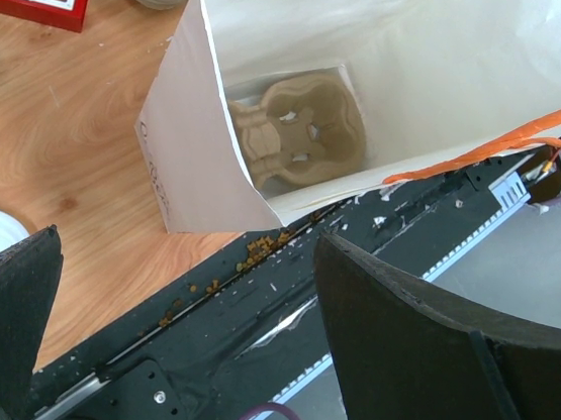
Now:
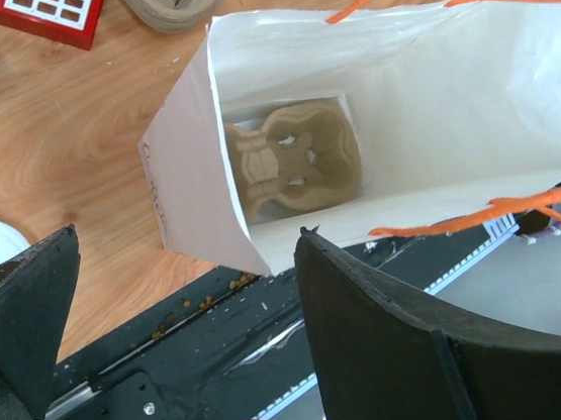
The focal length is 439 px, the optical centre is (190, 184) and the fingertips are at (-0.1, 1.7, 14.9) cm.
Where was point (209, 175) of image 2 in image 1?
[212, 139]
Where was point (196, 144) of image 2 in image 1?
[196, 108]
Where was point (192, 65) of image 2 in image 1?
[185, 19]
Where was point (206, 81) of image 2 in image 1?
[202, 35]
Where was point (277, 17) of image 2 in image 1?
out of view
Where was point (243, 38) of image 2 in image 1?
out of view
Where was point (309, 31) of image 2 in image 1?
out of view
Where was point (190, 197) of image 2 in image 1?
[190, 165]
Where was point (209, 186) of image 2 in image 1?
[212, 151]
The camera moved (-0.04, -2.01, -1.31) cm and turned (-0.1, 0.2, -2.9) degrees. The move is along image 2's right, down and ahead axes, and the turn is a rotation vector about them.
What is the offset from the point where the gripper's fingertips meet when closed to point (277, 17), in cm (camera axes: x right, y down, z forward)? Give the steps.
Match in image 1: out of view, so can't triangulate
Depth by eye ~ 20.3 cm
Right of the camera = (x - centre x) * depth / focal length = (277 - 190) * 20.3 / 439 = 4.0 cm
Down from the camera = (y - centre y) * depth / focal length = (17 - 184) * 20.3 / 439 = -7.7 cm
From the fingertips = (right, down, depth) - fingertips = (4.0, -7.7, 20.3) - (-0.1, 1.7, 14.9) = (4.1, -9.4, 5.4) cm
Between the fingers? no
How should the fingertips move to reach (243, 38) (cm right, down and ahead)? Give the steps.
Match in image 1: out of view, so can't triangulate
Depth by eye ~ 22.2 cm
Right of the camera = (x - centre x) * depth / focal length = (243 - 190) * 22.2 / 439 = 2.7 cm
Down from the camera = (y - centre y) * depth / focal length = (38 - 184) * 22.2 / 439 = -7.4 cm
From the fingertips = (right, down, depth) - fingertips = (2.7, -7.4, 22.2) - (-0.1, 1.7, 14.9) = (2.8, -9.1, 7.3) cm
Between the fingers? no
